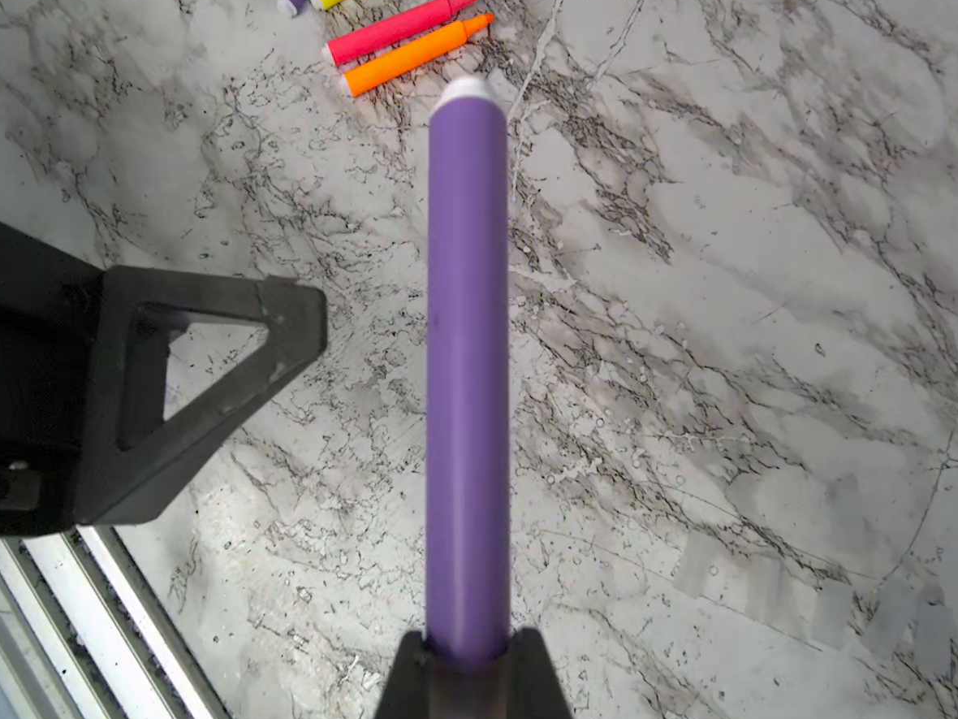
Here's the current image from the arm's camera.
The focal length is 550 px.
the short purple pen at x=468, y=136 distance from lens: 0.101 m
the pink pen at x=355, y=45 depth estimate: 0.392 m
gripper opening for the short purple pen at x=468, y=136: 0.014 m
